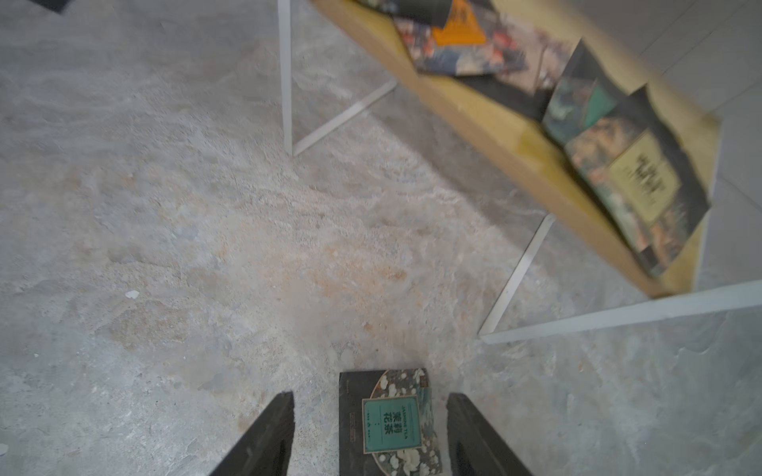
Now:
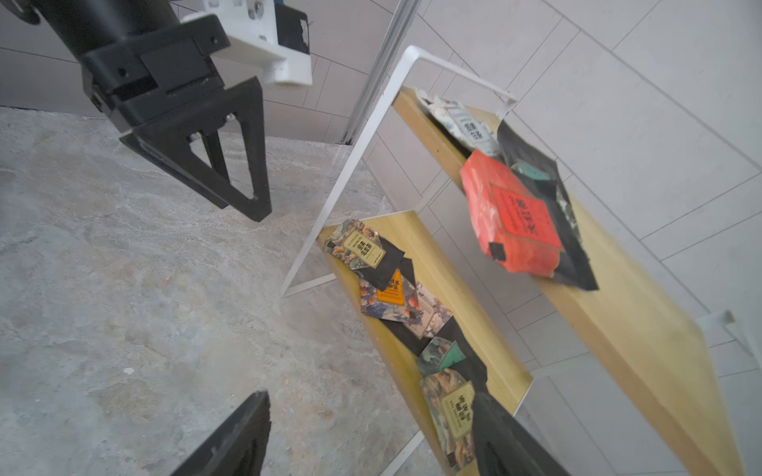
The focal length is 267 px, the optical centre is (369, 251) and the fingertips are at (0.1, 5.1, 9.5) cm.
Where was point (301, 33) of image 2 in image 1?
out of view
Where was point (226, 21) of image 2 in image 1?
out of view
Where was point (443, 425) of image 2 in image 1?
[623, 208]
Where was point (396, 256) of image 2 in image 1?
out of view
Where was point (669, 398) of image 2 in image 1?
out of view
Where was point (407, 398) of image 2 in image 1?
[543, 190]
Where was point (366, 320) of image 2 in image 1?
[431, 88]
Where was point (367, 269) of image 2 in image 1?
[403, 1]
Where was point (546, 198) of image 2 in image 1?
out of view
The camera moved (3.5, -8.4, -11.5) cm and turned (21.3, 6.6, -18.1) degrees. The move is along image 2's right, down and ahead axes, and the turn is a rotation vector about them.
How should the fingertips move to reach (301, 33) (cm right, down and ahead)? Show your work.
Same point in image 1: out of view, so can't triangulate
Estimated depth ≈ 20.6 cm
Right of the camera ≈ -5.2 cm
Down from the camera ≈ -15.8 cm
From the fingertips = (right, down, depth) − fingertips = (-5.2, -15.8, 20.6) − (0.1, 5.1, 9.5) = (-5.3, -20.9, 11.1) cm
Between the fingers? no
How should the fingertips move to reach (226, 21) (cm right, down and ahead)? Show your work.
Same point in image 1: out of view, so can't triangulate
Estimated depth ≈ 18.4 cm
Right of the camera ≈ -9.9 cm
Down from the camera ≈ -14.8 cm
From the fingertips = (right, down, depth) − fingertips = (-9.9, -14.8, 18.4) − (0.1, 5.1, 9.5) = (-10.0, -19.9, 8.9) cm
Between the fingers? no
